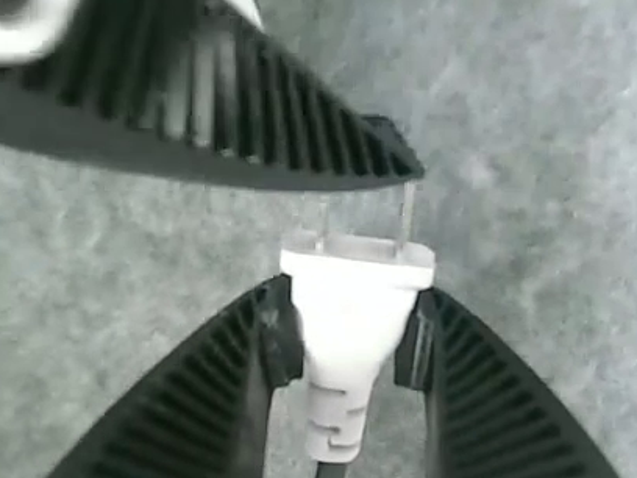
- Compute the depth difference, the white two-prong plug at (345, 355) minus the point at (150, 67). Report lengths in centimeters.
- 4.8 cm
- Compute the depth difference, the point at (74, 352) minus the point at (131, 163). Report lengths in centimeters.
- 10.1 cm
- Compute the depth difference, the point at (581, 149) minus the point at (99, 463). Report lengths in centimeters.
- 10.1 cm
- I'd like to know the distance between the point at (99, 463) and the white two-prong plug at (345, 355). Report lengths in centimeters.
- 4.2 cm
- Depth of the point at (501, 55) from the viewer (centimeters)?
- 17.4 cm
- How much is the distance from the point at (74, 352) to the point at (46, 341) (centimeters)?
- 0.7 cm
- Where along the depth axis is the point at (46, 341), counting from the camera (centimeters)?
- 17.1 cm
